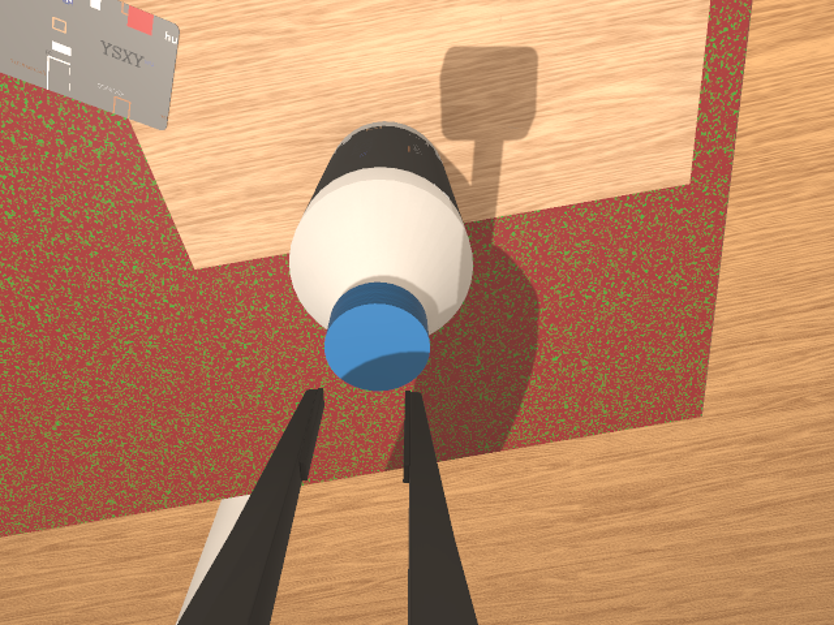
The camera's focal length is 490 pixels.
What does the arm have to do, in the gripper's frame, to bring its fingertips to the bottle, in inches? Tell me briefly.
0.2 inches to the right, 1.1 inches up and 1.4 inches forward in the hand's frame.
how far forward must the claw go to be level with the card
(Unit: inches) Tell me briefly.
That'd be 6.9 inches.
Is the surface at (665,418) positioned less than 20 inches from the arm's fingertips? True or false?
true
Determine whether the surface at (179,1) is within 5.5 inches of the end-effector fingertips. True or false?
false
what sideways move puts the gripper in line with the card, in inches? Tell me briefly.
Maybe 5.8 inches to the left.
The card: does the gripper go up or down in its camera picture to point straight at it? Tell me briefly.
Shift up, then it points at the card.
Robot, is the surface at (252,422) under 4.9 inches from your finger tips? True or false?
false
